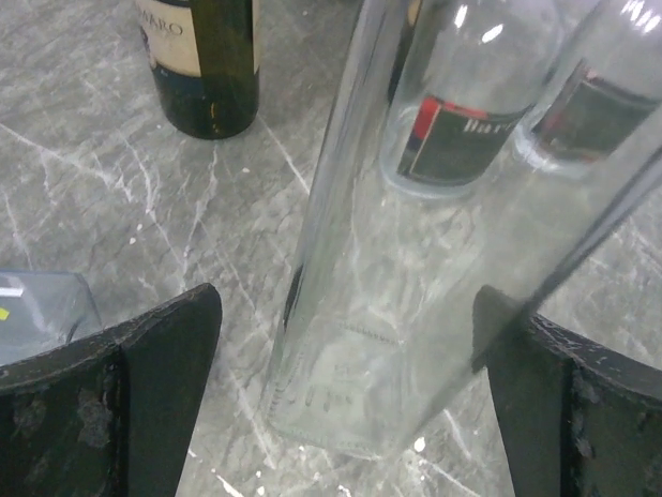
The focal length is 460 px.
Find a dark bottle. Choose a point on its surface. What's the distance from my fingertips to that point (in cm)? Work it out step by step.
Where the fingertips would meet: at (348, 297), depth ≈ 14.9 cm
Dark bottle: at (196, 15), depth ≈ 25.7 cm
Forward = object depth - fingertip depth = 25.7 - 14.9 = 10.8 cm
Right of the fingertips ≈ -9.0 cm
Down from the fingertips ≈ -14.5 cm
Distance = √(forward² + right² + down²) = √(10.8² + (-9.0)² + (-14.5)²) = 20.2 cm
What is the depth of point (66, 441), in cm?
7.3
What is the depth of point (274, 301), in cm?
30.6
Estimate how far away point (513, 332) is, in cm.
11.7
